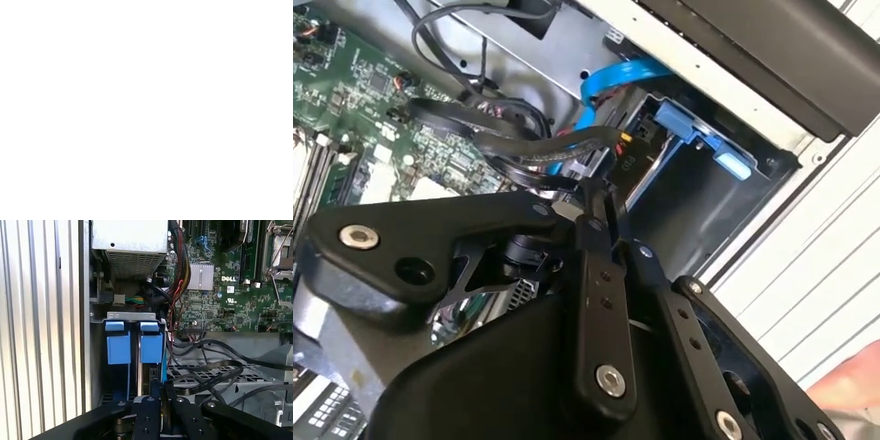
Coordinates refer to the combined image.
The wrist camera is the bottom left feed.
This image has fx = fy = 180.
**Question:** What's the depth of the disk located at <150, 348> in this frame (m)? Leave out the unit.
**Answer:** 0.170

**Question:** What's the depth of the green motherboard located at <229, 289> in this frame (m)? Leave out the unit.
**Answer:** 0.313

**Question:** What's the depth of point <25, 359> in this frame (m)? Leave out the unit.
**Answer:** 0.300

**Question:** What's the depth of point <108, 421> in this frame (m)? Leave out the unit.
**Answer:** 0.092

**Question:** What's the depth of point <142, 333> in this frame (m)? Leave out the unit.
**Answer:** 0.171

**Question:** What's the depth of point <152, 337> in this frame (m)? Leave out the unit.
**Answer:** 0.169

